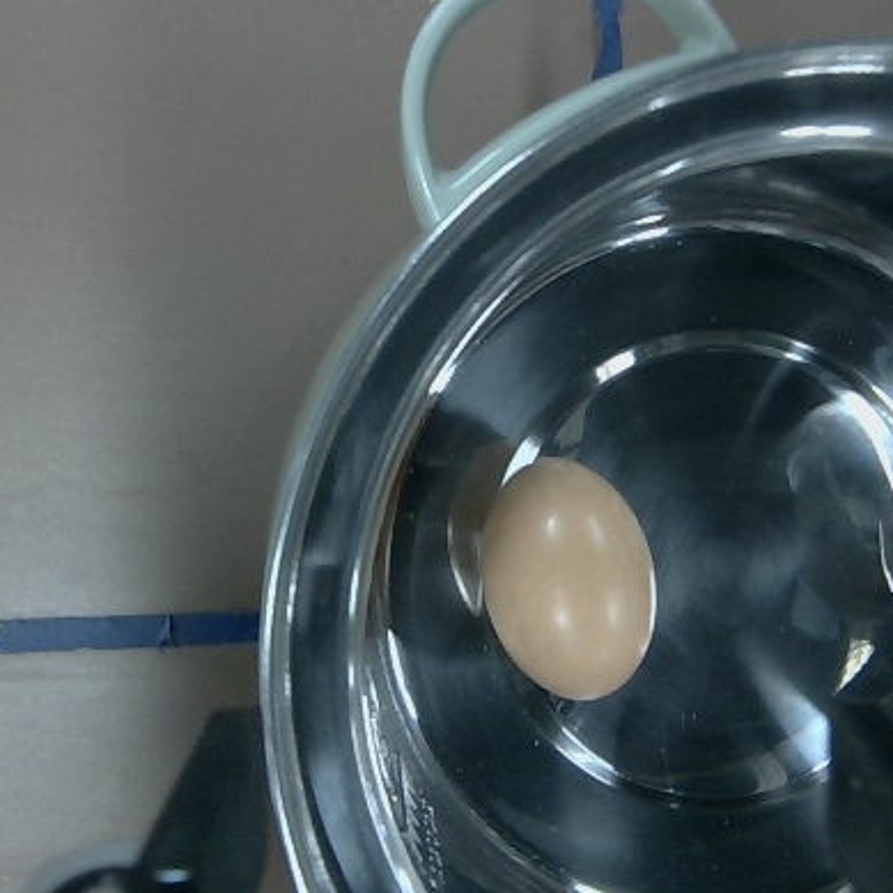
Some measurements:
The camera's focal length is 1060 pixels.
Prompt: gripper aperture needed for the brown egg? [centimetres]
Response: 4.4

